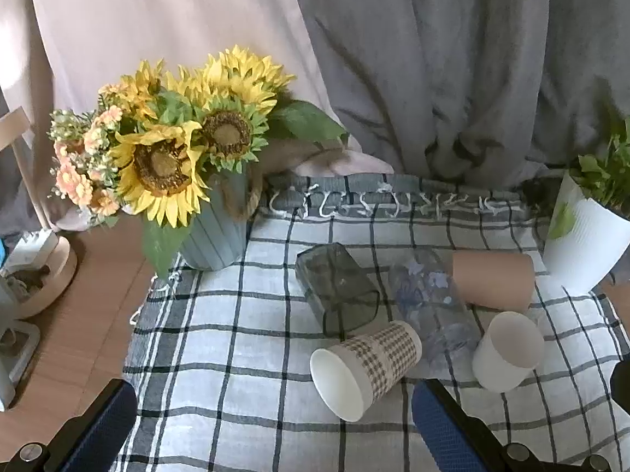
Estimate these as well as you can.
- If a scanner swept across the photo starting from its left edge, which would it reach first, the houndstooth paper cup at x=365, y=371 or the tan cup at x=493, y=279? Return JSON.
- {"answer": "the houndstooth paper cup"}
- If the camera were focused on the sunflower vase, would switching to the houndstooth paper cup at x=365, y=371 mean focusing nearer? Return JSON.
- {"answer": "yes"}
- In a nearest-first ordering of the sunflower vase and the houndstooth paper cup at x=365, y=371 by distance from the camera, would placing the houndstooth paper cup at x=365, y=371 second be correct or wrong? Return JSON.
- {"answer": "wrong"}
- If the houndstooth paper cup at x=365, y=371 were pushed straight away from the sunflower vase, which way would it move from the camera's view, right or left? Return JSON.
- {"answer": "right"}
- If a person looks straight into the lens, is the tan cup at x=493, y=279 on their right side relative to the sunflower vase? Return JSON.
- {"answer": "no"}
